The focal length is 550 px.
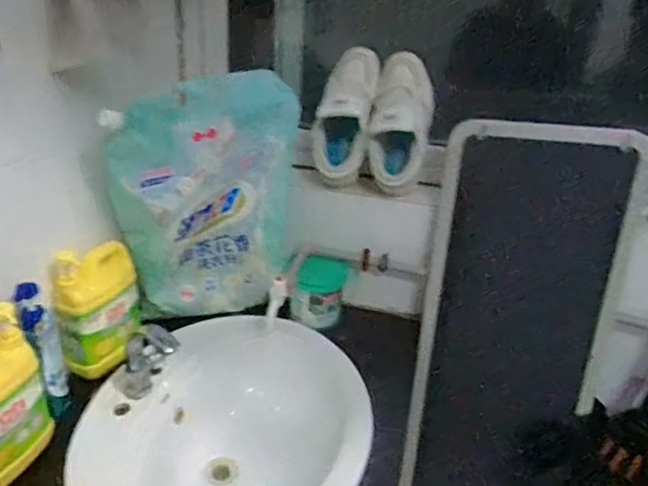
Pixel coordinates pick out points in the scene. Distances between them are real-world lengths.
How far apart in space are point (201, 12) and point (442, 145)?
566mm

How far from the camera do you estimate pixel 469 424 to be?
135.7 cm

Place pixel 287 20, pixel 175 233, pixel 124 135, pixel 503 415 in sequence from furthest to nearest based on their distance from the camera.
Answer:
pixel 503 415
pixel 287 20
pixel 175 233
pixel 124 135

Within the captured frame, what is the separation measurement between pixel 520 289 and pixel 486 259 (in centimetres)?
9.2

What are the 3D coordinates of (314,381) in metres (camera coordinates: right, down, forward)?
(-0.018, 0.253, 1.016)

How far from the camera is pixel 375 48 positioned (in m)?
1.079

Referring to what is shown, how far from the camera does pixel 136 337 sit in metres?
0.899

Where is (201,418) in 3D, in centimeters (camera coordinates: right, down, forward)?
(-21.7, 31.2, 97.6)

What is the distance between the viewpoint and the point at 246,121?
101.3 cm

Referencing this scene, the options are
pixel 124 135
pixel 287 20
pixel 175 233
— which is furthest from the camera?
pixel 287 20

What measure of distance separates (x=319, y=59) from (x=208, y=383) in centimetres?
68.6

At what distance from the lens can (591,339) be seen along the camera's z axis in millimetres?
1105

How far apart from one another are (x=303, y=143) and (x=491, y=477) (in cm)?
91.7

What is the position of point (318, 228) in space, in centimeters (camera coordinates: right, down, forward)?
(-1.1, -2.9, 113.5)

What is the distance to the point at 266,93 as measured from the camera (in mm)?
998

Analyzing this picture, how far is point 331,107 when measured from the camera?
3.397ft

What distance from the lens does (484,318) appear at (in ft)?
4.046

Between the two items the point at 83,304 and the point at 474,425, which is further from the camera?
the point at 474,425

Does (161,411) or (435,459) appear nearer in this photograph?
(161,411)

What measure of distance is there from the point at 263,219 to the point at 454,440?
0.746 m

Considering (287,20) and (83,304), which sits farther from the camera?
(287,20)

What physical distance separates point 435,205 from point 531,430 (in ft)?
1.926

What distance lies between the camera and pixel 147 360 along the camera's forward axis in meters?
0.941
